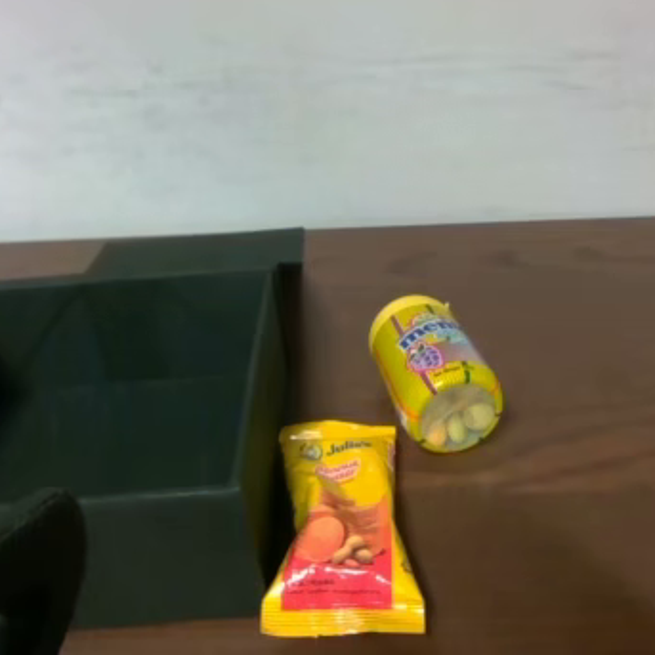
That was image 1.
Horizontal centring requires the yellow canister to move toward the left.
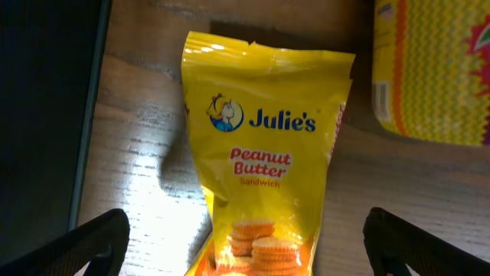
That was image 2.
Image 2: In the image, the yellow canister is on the right.
